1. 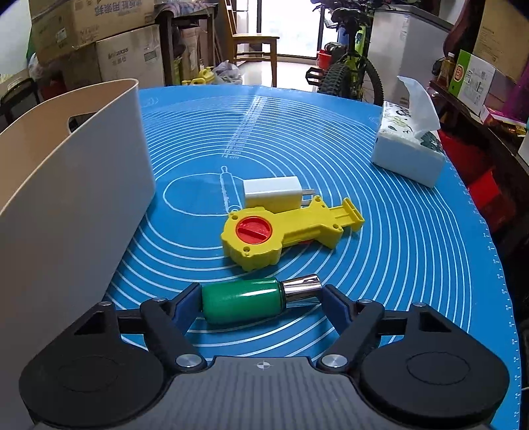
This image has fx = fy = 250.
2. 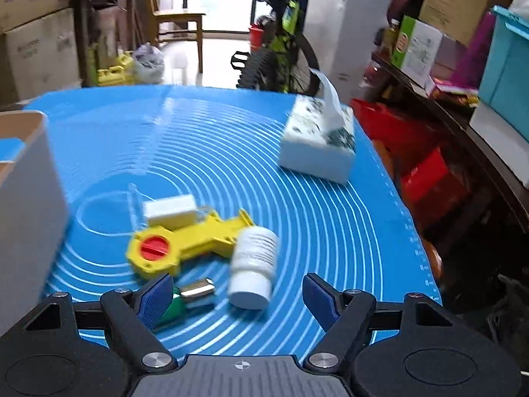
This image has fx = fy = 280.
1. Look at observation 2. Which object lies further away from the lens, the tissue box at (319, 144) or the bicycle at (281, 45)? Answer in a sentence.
Looking at the tissue box at (319, 144) and the bicycle at (281, 45), the one further back is the bicycle.
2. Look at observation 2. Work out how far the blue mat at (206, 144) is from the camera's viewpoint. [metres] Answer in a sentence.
The depth at the blue mat at (206, 144) is 0.373 m.
